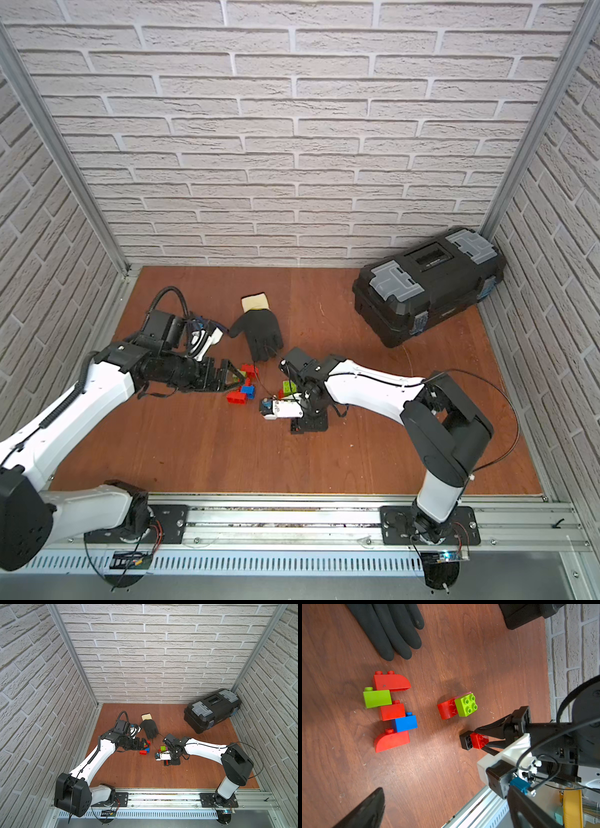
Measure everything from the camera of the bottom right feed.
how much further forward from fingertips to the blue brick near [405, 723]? ~10.3 centimetres
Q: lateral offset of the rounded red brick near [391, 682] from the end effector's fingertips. left by 7.9 centimetres
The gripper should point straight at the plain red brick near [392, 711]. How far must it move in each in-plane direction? left by 7.8 centimetres; up by 1.6 centimetres
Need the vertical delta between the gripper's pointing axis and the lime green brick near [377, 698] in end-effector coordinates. up by 3.5 centimetres
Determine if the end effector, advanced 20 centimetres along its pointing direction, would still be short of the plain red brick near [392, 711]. nope
